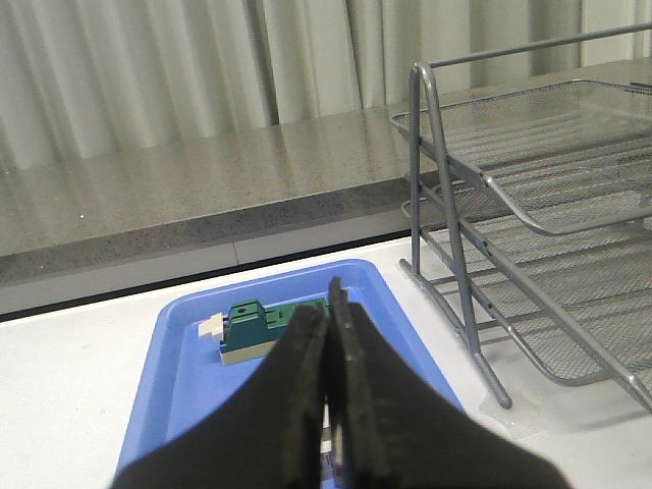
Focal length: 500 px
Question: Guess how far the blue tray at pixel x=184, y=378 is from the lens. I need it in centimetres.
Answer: Around 51.0 cm.

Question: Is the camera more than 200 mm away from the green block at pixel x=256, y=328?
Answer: yep

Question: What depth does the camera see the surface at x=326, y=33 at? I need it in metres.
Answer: Roughly 1.121 m from the viewpoint.

